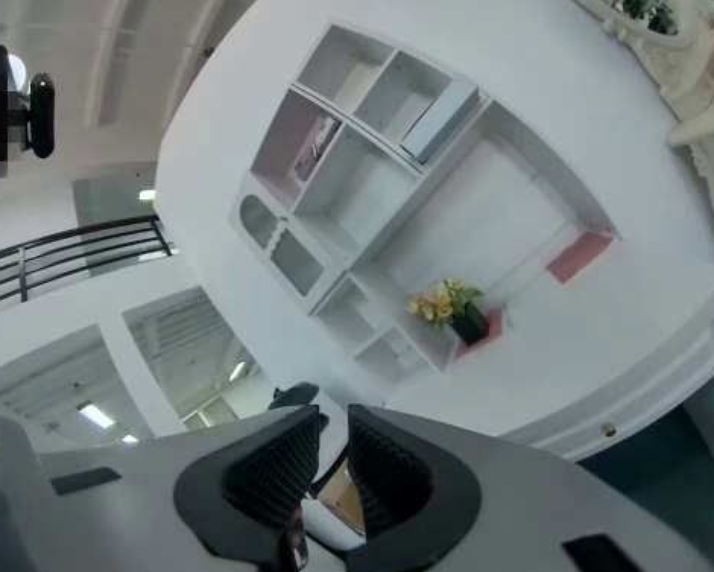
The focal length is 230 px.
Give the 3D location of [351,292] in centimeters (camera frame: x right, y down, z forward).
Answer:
(-2.8, 3.6, 119.8)

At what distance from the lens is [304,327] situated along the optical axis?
1.49m

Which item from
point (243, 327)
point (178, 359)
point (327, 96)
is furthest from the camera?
point (178, 359)

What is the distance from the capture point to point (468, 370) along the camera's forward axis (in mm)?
681

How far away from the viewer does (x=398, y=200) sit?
94.6cm

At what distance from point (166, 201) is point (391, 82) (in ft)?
8.76

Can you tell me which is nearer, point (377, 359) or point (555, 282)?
point (555, 282)

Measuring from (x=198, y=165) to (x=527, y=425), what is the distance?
243.6cm

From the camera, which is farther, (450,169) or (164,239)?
(164,239)

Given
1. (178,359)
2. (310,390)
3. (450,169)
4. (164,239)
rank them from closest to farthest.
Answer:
(450,169) < (310,390) < (164,239) < (178,359)

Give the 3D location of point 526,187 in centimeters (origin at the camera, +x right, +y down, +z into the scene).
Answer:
(62.2, -35.8, 71.2)

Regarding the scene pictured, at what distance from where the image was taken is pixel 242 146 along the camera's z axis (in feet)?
4.21

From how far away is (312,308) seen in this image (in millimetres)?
993

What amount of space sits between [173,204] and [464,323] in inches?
109.70

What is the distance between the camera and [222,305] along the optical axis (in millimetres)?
1948

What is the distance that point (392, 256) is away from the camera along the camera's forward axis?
3.407ft

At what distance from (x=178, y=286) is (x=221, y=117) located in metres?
1.61

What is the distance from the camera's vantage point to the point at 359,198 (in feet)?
3.36

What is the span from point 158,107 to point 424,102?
15.806ft

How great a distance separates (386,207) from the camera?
0.98 metres

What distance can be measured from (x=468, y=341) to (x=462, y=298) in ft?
0.71

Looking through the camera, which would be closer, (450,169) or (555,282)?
(555,282)

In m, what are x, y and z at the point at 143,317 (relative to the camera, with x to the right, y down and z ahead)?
(-2.062, 0.294, 1.701)
